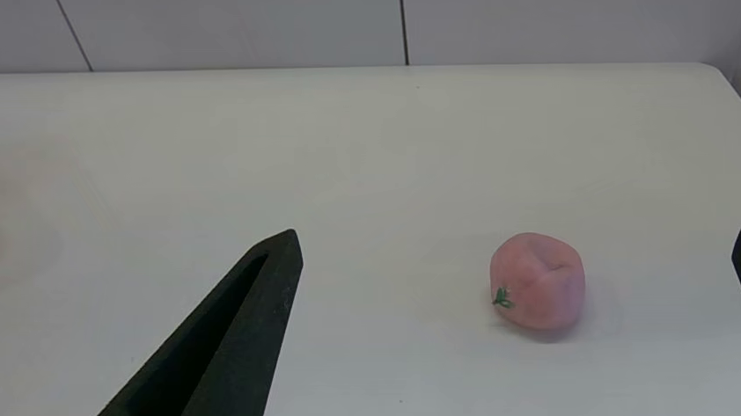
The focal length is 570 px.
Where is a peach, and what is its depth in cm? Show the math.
Position in the image: (537, 280)
Endpoints: (537, 233), (537, 332)
Span in the image = 332 - 233 = 99 px
Physical span ~ 6.5 cm
Depth = focal length * physical span / span in the image = 570 * 6.5 / 99 = 37.4 cm
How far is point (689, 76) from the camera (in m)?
0.64
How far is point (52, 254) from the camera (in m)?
0.44
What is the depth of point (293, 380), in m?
0.35
